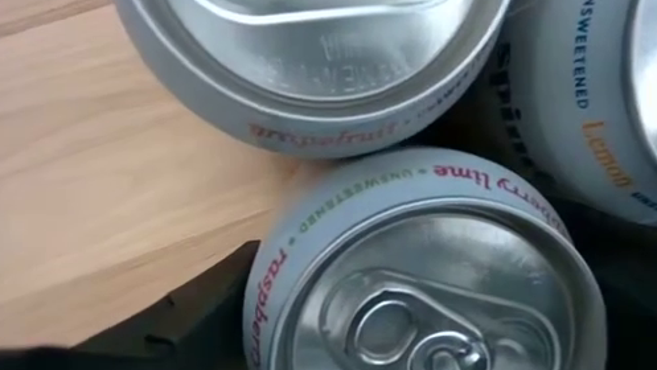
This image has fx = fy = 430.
How far is the point at (596, 46) away from the point at (156, 183) (cm)? No need to be exact. Return JSON. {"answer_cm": 15}
Does the point at (596, 46) lie beyond 4 cm of the camera? Return JSON. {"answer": true}
Could you check if the point at (214, 271) is closer to the camera than 20 cm? Return JSON. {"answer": true}
